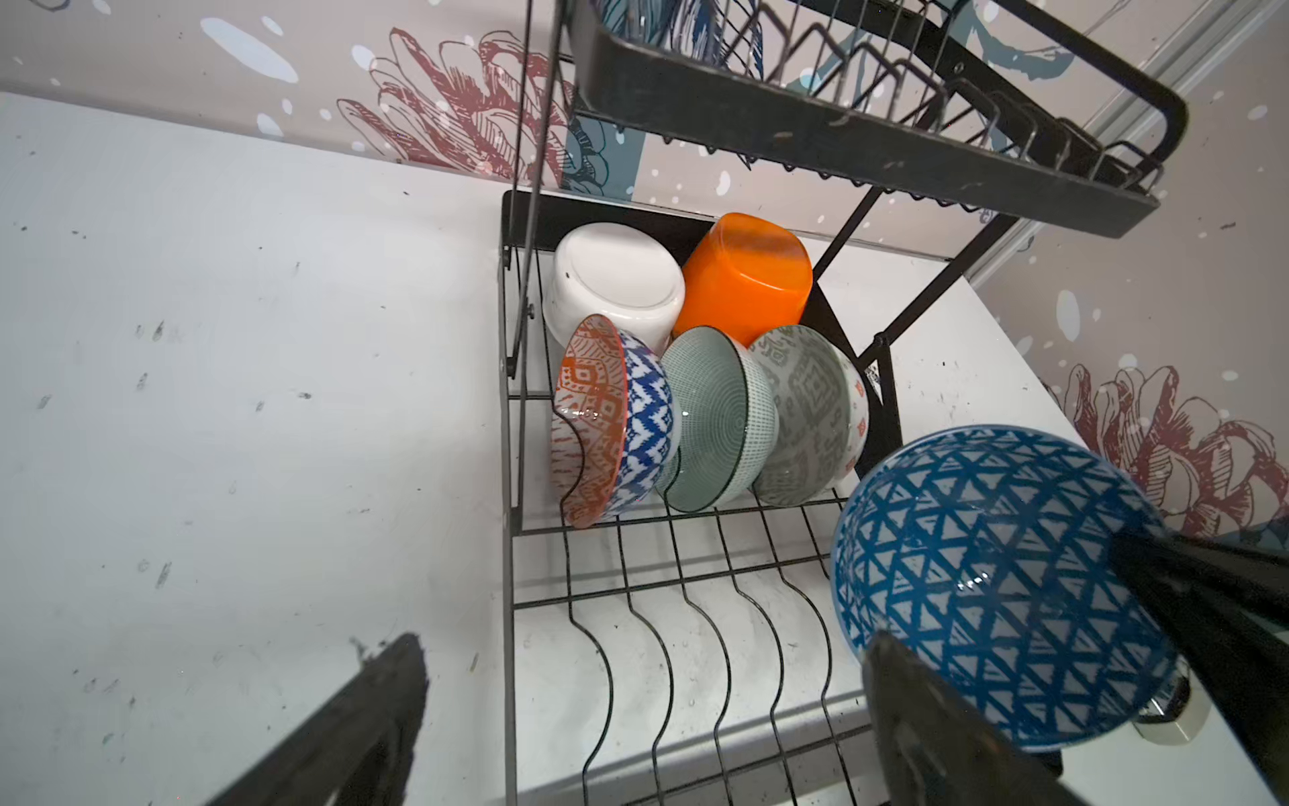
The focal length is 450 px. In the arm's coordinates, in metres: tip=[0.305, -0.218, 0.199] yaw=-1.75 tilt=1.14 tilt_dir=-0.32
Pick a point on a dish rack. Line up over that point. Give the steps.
Dish rack: pixel (736, 717)
Going straight down, the gripper lands at: (529, 723)
Gap right in the picture ≈ 0.119 m
Gap up in the picture ≈ 0.003 m
Picture right, in the arm's axes = (cos(yaw), sin(yaw)) = (cos(-1.75), sin(-1.75)) = (-0.178, -0.984)
Picture up, in the arm's axes = (-sin(yaw), cos(yaw)) = (0.984, -0.178)
Move = gap right × picture right + gap up × picture up = 0.119 × (-0.178, -0.984) + 0.003 × (0.984, -0.178) = (-0.018, -0.118) m
Target = tip + move = (0.305, -0.218) + (-0.018, -0.118) = (0.287, -0.336) m
Length of the move = √((-0.018)² + (-0.118)²) = 0.119 m
Lined up to begin with (within 0.02 m)? 0.119 ≥ 0.02, so no
